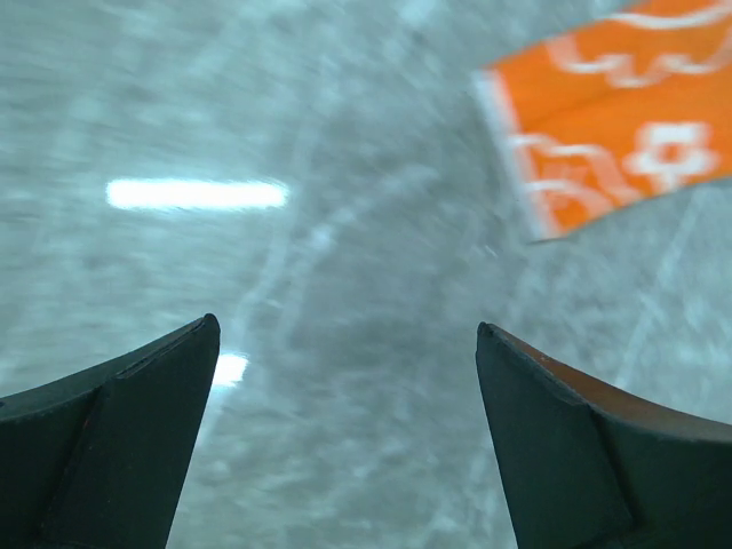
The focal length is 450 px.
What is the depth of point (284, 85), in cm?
29.5
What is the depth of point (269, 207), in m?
0.30
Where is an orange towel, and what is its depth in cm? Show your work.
Position in the image: (611, 114)
Edge pixels: (596, 23), (659, 194)
Apparent size = √((659 - 596)² + (194 - 23)²) = 182 px
Physical size ≈ 12.7 cm
Distance from the camera = focal length × physical size / apparent size = 450 × 12.7 / 182 = 31.4 cm
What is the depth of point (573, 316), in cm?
33.7
